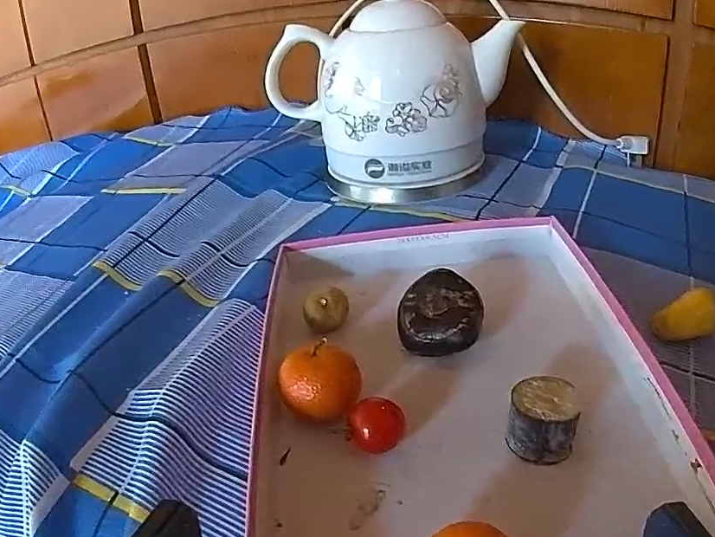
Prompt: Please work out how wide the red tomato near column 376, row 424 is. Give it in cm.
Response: 3 cm.

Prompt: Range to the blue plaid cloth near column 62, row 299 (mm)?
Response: 340 mm.

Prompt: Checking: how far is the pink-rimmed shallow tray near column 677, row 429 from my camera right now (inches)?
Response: 9 in.

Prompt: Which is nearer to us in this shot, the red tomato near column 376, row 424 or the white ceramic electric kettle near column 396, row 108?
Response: The red tomato.

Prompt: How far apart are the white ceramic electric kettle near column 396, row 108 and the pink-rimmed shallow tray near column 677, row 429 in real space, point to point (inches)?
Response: 12 in.

